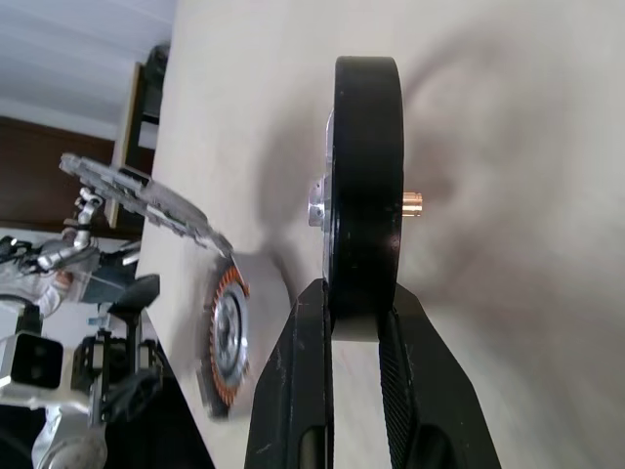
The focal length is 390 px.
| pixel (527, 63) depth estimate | 11.1 cm. |
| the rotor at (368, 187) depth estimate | 7.5 cm. |
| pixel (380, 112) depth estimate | 7.9 cm. |
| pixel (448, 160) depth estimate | 13.0 cm. |
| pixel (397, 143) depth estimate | 7.7 cm. |
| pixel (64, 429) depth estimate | 32.3 cm. |
